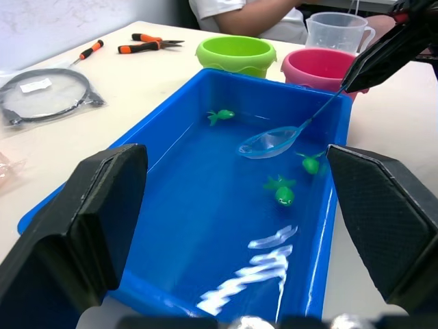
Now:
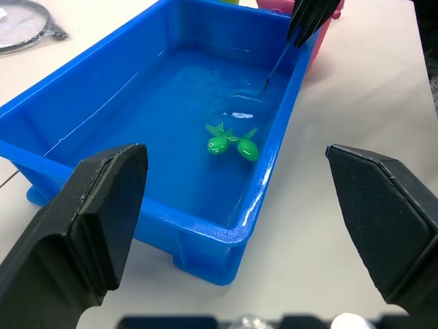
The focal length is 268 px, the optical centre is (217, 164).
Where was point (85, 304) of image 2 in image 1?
on the gripper
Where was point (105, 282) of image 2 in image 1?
on the gripper
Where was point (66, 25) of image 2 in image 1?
[103, 93]
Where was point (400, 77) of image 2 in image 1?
[426, 142]
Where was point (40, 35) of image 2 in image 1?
[79, 104]
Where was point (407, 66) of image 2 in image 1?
[432, 131]
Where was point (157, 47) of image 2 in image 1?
[191, 118]
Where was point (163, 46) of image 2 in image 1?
[196, 116]
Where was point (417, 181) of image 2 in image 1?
on the gripper
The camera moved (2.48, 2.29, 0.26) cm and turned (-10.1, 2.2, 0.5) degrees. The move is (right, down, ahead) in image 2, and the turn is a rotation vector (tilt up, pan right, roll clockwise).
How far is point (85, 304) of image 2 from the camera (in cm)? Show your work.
Same point in image 1: it moves with the camera, so can't triangulate
Depth ≈ 6.4 cm
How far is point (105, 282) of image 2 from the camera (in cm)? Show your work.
Same point in image 1: it moves with the camera, so can't triangulate
Depth ≈ 6.7 cm
